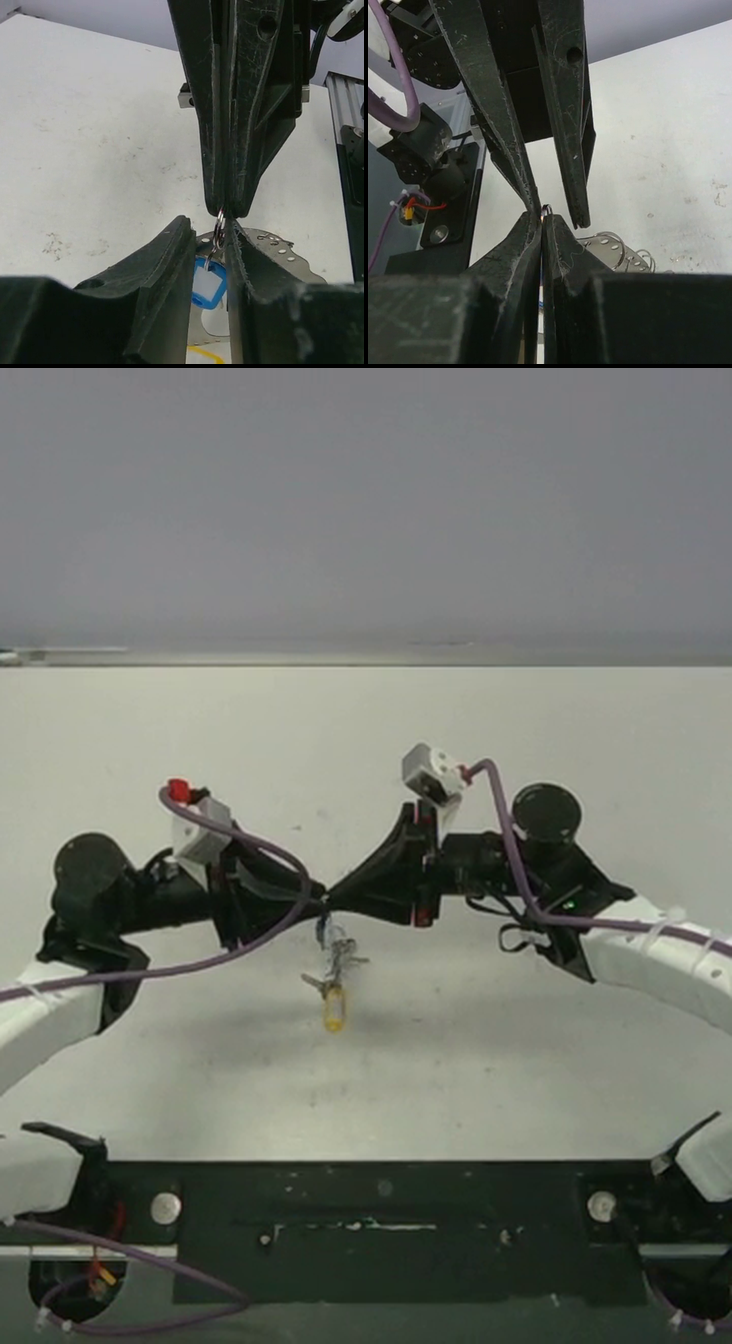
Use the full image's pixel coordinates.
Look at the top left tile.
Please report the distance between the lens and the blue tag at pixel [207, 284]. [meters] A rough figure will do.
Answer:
0.16 m.
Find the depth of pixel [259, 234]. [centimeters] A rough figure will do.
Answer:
41 cm.
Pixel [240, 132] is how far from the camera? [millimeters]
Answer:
138 mm.
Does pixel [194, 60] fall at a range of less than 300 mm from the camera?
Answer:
Yes.
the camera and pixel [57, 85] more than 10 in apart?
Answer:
Yes.
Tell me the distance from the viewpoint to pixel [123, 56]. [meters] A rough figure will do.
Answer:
0.68 m.
